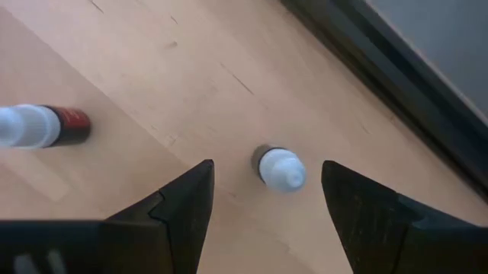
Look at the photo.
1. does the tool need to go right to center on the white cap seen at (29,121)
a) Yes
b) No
b)
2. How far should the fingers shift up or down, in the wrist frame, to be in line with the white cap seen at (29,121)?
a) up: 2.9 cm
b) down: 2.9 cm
a)
